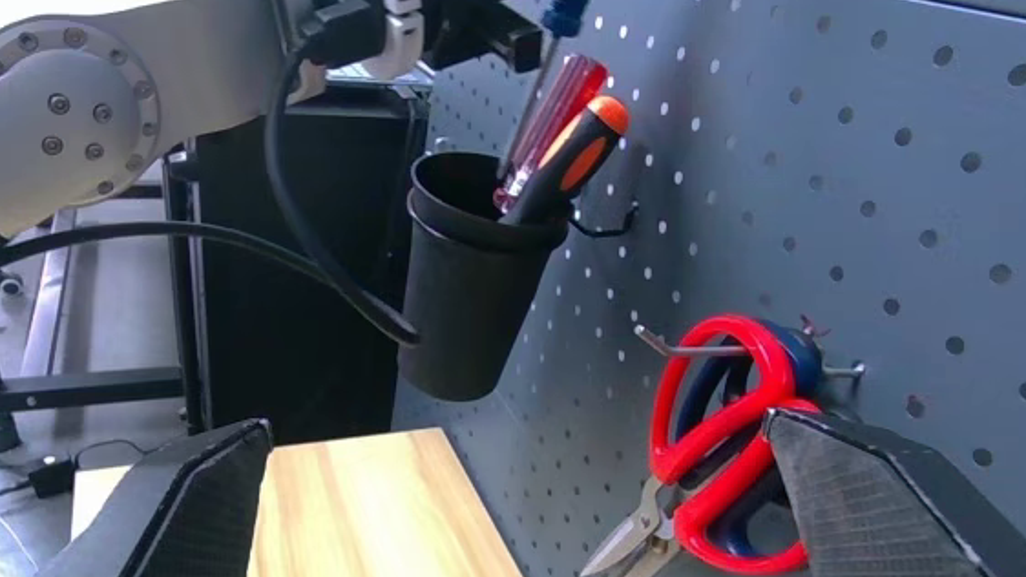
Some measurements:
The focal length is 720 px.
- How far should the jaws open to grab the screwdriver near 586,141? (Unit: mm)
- Close to 21 millimeters.
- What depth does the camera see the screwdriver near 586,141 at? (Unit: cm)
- Its depth is about 30.6 centimeters.
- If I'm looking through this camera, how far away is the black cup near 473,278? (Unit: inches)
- I'd estimate 12.9 inches.
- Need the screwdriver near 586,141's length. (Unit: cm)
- It comes to about 6.4 centimeters.
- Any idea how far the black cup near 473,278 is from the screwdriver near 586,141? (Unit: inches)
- approx 3.0 inches
